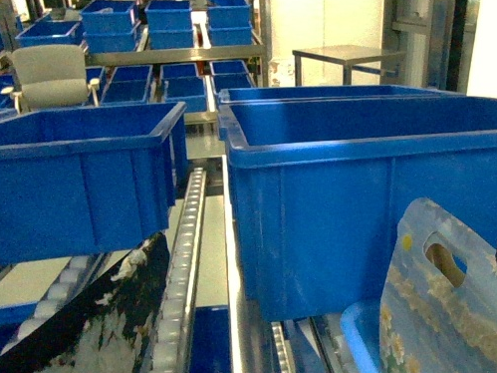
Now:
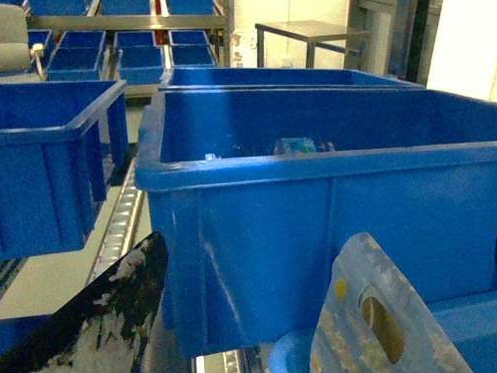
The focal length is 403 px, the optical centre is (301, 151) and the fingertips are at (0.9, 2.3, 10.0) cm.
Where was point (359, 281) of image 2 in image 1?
[423, 233]
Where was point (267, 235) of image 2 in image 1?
[337, 209]
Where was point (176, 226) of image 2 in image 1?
[262, 199]
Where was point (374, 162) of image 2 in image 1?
[428, 144]
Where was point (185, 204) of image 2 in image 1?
[270, 180]
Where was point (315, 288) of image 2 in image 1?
[377, 261]
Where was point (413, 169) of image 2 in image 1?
[463, 150]
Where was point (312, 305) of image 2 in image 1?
[373, 278]
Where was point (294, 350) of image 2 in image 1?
[361, 316]
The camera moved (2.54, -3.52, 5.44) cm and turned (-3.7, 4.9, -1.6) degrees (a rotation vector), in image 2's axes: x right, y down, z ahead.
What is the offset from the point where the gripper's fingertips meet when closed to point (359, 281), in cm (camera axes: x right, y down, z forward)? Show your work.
Same point in image 1: (423, 233)
Lens distortion: small
Without the rotation = (423, 233) rotated by (3.7, -4.9, 1.6) degrees = (383, 208)
Disparity in y = 208 − 281 = -73 px
Pixels from centre = 208 − 151 = 57 px
Depth = (focal length × move down − pixels from centre × move ahead) / disparity = (403 × (-3.52) − 57 × 5.44) / (-73) = (-1418.56 − 310.08) / (-73) = -1728.64 / (-73) = 23.7 cm
Right of the camera = (x − centre x) × depth / focal length = (359 − 301) × 23.7 / 403 = 3.4 cm
Down from the camera = (y − centre y) × depth / focal length = (281 − 151) × 23.7 / 403 = 7.6 cm
From the fingertips = (right, down, depth) − fingertips = (3.4, 7.6, 23.7) − (0.9, 2.3, 10.0) = (2.5, 5.3, 13.7) cm
Is that point where the fingertips would close? no
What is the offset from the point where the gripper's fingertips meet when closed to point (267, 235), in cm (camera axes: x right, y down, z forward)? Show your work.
Same point in image 1: (337, 209)
Lens distortion: small
Without the rotation = (337, 209) rotated by (3.7, -4.9, 1.6) degrees = (301, 183)
Disparity in y = 183 − 235 = -52 px
Pixels from centre = 183 − 151 = 32 px
Depth = (focal length × move down − pixels from centre × move ahead) / disparity = (403 × (-3.52) − 32 × 5.44) / (-52) = (-1418.56 − 174.08) / (-52) = -1592.64 / (-52) = 30.6 cm
Right of the camera = (x − centre x) × depth / focal length = (267 − 301) × 30.6 / 403 = -2.6 cm
Down from the camera = (y − centre y) × depth / focal length = (235 − 151) × 30.6 / 403 = 6.4 cm
From the fingertips = (right, down, depth) − fingertips = (-2.6, 6.4, 30.6) − (0.9, 2.3, 10.0) = (-3.5, 4.1, 20.6) cm
Is that point where the fingertips would close? no
